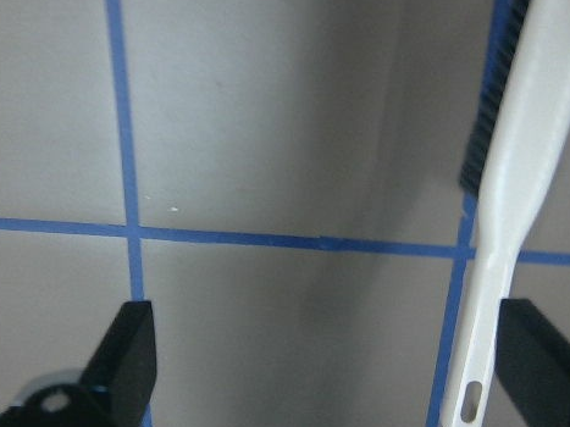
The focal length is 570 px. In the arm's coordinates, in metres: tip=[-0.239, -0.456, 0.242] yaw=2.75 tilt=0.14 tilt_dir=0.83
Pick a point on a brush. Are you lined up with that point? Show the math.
Brush: pixel (558, 14)
Going straight down, the gripper lands at: (325, 111)
Gap right in the image ≈ 0.119 m
Gap up in the image ≈ 0.064 m
Image right, in the arm's axes = (cos(yaw), sin(yaw)) = (cos(2.75), sin(2.75)) = (-0.924, 0.382)
Image up, in the arm's axes = (-sin(yaw), cos(yaw)) = (-0.382, -0.924)
Move = gap right × image right + gap up × image up = 0.119 × (-0.924, 0.382) + 0.064 × (-0.382, -0.924) = (-0.134, -0.014) m
Goal = tip + move = (-0.239, -0.456) + (-0.134, -0.014) = (-0.373, -0.470) m
Length of the move = √((-0.134)² + (-0.014)²) = 0.135 m
Lined up (within 0.02 m)? 0.135 ≥ 0.02, so no
